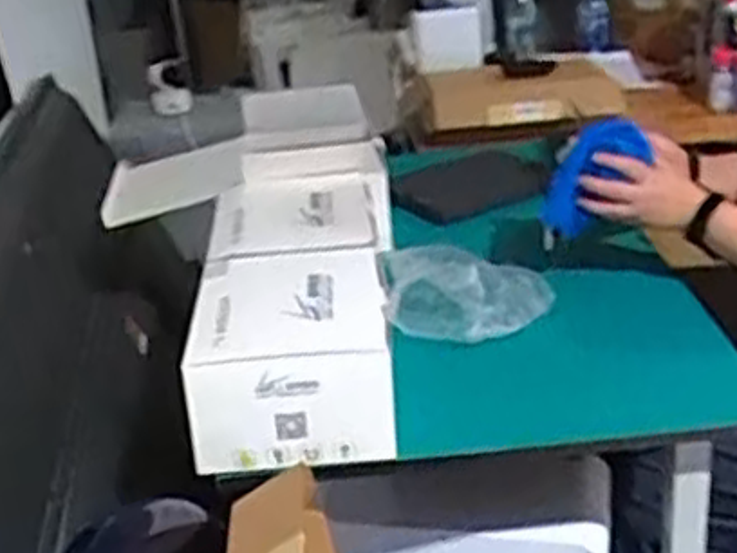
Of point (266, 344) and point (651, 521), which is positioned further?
point (651, 521)

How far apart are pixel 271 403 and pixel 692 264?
0.773 m

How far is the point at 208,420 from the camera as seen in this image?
105.5 centimetres

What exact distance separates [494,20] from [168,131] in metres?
0.782

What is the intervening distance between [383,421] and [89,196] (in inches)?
37.32

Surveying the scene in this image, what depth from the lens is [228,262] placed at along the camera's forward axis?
1.241 metres

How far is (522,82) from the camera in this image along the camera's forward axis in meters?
2.012

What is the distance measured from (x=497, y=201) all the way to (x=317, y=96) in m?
0.311

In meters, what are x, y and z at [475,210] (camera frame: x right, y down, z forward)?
(0.157, -0.096, 1.648)

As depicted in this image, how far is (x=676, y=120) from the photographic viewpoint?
6.745 feet

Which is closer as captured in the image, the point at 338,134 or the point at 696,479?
the point at 696,479

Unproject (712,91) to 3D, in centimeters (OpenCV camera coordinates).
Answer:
(62.0, -33.3, 203.2)

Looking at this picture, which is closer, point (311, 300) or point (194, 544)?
point (194, 544)

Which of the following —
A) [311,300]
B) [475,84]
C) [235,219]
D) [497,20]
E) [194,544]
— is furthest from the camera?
[497,20]

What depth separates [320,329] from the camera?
1.107 metres

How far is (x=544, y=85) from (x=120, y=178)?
843 millimetres

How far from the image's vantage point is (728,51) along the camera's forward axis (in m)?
2.032

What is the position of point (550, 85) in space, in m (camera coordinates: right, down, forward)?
(0.326, -0.342, 2.026)

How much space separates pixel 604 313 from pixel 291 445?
0.446 m

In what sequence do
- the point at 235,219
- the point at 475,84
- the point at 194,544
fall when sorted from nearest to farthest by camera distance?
the point at 194,544, the point at 235,219, the point at 475,84

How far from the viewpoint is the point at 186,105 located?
215.3 centimetres

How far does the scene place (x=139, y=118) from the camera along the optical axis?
207.1 cm

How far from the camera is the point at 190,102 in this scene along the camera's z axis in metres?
2.170
